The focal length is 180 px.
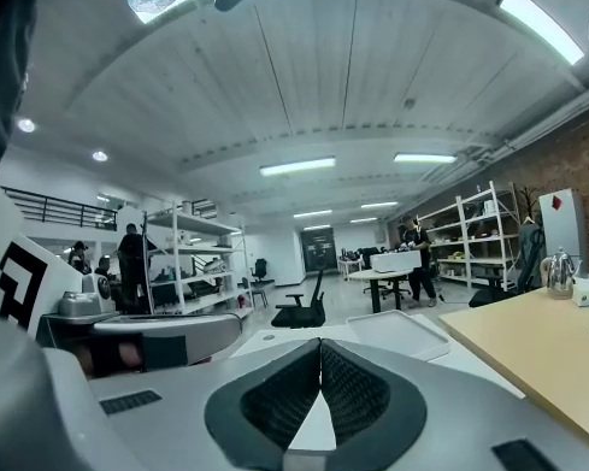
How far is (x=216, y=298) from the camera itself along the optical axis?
111.84 inches

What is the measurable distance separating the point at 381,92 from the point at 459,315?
2.346m

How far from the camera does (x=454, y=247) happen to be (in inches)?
137.84

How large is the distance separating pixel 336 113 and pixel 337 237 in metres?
4.382

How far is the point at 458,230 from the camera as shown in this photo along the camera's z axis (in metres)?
3.422

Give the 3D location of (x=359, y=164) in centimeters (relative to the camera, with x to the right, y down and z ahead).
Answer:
(131.5, -150.6, 352.4)

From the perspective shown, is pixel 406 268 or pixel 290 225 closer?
pixel 406 268

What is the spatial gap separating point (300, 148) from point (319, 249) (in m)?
4.026

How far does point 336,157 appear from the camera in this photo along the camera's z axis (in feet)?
10.592

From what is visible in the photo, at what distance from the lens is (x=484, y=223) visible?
2518 mm

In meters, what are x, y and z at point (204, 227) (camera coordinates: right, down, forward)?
(-1.552, -0.159, 3.035)

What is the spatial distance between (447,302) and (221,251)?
13.054ft

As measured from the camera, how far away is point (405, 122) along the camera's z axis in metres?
2.158

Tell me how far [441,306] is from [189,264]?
6.353 metres

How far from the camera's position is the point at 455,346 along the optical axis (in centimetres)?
36.2

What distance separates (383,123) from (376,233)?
165.81 inches

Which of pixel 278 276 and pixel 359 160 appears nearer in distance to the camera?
pixel 359 160

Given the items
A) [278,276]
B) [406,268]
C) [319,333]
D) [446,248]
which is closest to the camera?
[319,333]

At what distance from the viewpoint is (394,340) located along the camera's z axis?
507 mm

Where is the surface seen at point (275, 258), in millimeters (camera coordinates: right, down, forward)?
(-672, 780, 6242)

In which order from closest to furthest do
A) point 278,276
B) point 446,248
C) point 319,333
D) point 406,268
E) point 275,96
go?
point 319,333 → point 275,96 → point 406,268 → point 446,248 → point 278,276

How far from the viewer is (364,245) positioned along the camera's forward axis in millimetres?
5880
